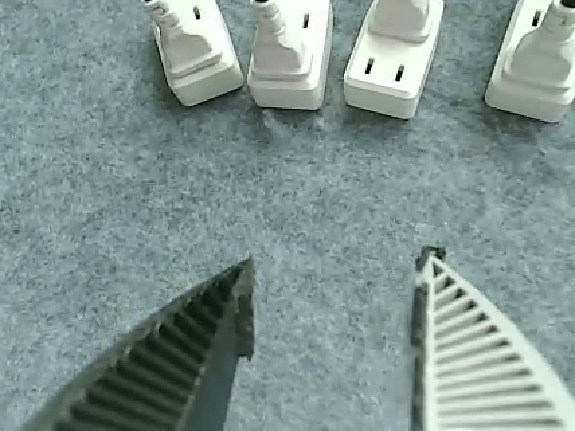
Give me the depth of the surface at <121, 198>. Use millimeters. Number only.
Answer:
259
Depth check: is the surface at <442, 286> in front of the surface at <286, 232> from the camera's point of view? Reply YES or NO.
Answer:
YES
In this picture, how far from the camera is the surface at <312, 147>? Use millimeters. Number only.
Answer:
249
